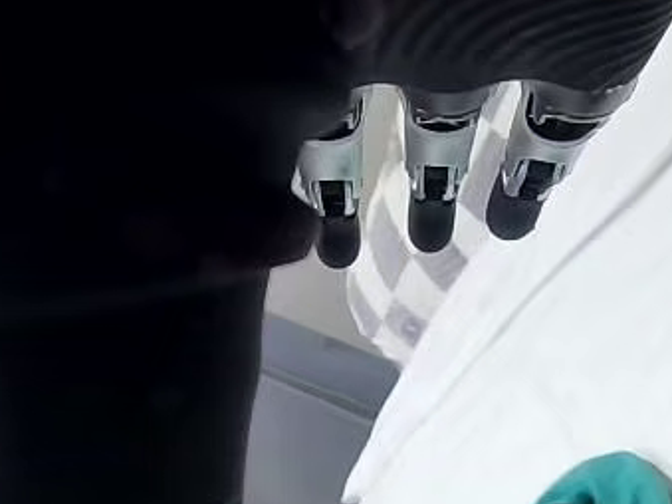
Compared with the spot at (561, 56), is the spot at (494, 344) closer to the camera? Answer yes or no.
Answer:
no
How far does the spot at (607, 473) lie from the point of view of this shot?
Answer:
about 303 mm
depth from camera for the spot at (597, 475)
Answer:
about 307 mm
